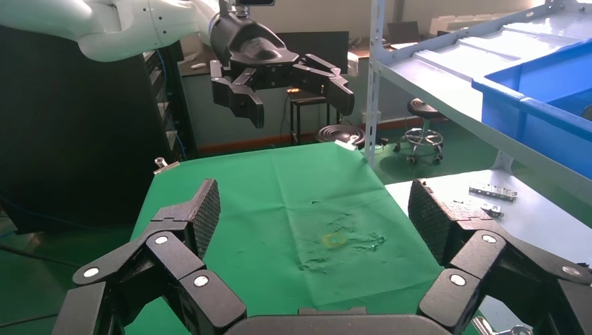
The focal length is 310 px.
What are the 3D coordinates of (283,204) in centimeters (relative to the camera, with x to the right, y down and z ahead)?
(-3.6, 7.9, 72.8)

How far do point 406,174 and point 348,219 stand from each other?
5.995 feet

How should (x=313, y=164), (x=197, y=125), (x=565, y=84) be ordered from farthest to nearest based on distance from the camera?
(x=197, y=125)
(x=313, y=164)
(x=565, y=84)

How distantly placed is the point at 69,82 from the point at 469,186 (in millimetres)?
1782

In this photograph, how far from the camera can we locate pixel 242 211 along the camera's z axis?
71.1 cm

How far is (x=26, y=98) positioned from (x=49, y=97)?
0.10 meters

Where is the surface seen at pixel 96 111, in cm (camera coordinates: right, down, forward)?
(-103.9, -30.8, 155.9)

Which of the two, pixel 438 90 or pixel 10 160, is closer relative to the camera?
pixel 438 90

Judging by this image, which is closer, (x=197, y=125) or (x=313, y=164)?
(x=313, y=164)

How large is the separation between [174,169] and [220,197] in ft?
0.72

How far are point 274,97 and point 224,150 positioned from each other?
60.5 cm

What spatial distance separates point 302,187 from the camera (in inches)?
30.66

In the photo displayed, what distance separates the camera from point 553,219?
77.2 centimetres

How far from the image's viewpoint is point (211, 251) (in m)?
0.61

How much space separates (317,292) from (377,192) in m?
0.32

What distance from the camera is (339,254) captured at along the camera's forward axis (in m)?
0.59

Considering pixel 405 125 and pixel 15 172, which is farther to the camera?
pixel 405 125

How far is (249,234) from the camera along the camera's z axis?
0.65m

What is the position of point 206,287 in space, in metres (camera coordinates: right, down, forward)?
(-0.025, 0.031, 0.081)

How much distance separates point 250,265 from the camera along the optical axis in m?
0.58

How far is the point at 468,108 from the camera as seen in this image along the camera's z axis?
1.471 feet

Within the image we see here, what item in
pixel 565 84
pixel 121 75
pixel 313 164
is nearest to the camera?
pixel 565 84

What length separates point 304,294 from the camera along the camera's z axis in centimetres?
52.1
